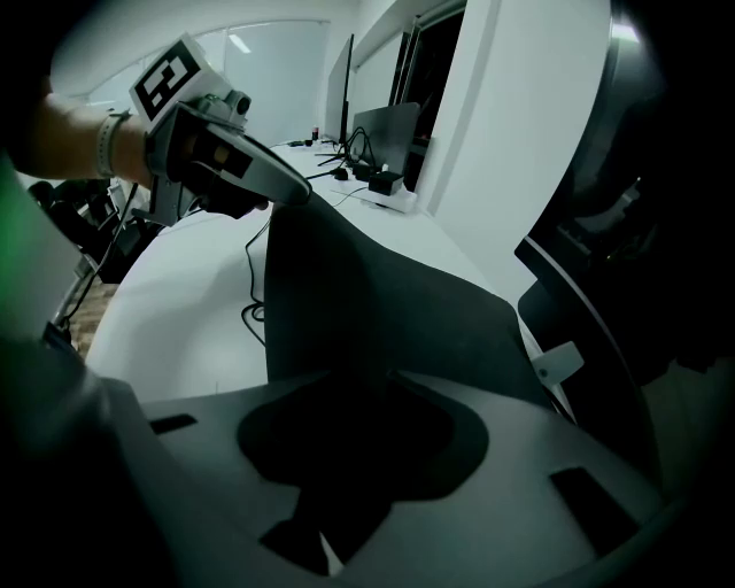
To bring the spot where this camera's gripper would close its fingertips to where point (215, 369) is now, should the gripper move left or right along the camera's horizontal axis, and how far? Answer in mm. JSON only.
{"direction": "left", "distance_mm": 122}

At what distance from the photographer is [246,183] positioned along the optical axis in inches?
4.34

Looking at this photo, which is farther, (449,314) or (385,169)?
(385,169)

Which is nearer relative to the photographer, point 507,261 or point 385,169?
point 507,261

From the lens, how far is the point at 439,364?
0.125 meters

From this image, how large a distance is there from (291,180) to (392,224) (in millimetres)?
234

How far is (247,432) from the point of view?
0.115ft

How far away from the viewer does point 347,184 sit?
394mm

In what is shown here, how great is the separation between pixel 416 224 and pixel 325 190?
0.253 m

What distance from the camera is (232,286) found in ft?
0.563

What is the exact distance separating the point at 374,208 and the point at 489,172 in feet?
0.865

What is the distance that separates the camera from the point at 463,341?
0.137 metres

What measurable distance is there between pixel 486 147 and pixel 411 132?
19.1cm

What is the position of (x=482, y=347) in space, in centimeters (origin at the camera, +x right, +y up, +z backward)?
(10.6, -5.4, -13.7)

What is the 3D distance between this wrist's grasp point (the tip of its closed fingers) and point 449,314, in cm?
10.1

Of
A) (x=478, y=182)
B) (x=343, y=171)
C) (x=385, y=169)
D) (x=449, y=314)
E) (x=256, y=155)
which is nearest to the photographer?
(x=256, y=155)

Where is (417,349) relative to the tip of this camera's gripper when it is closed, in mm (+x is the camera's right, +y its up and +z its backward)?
(47, 4, -24)

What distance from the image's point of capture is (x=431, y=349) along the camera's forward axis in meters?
0.132

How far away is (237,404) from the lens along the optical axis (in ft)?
0.147

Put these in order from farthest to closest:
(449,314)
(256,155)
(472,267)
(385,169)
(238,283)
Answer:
1. (385,169)
2. (472,267)
3. (238,283)
4. (449,314)
5. (256,155)

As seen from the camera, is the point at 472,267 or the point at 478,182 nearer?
the point at 472,267

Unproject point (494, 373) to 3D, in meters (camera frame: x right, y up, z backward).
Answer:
(0.114, -0.077, -0.126)

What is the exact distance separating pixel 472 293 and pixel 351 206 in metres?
0.302

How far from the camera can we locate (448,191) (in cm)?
41.4

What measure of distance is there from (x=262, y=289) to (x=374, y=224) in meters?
0.227

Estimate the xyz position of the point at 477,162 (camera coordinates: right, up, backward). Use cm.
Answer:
(25.0, 28.5, -30.3)
